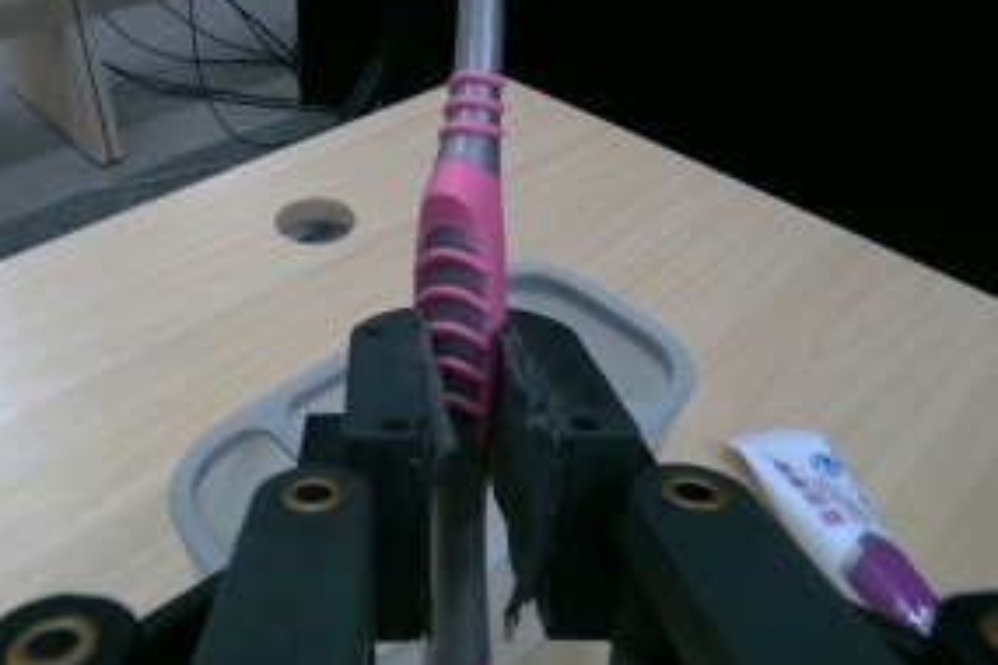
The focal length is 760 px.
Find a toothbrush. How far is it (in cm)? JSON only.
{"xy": [460, 229], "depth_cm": 10.8}
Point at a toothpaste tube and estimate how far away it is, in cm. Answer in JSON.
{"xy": [821, 505], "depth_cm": 30.5}
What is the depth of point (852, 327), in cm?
42.5
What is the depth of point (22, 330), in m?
0.394
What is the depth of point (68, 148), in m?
1.723
